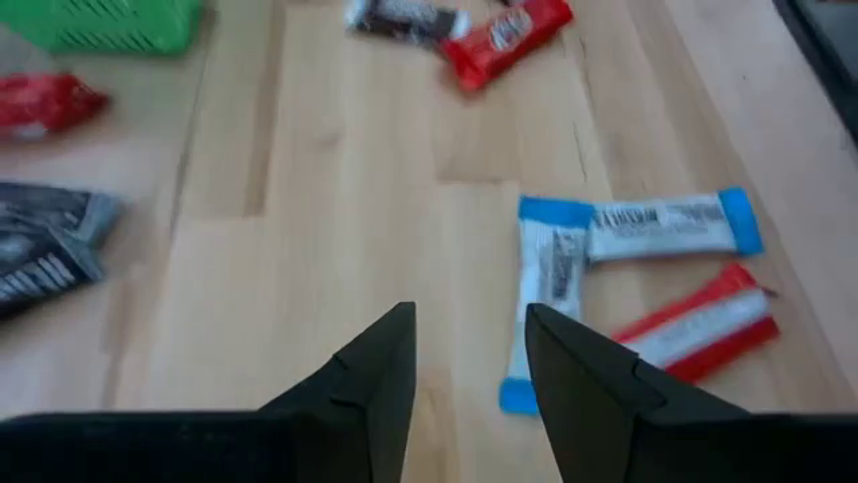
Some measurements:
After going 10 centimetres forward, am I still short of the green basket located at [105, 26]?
yes
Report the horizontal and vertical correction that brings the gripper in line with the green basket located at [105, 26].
left: 19.2 centimetres, up: 8.8 centimetres
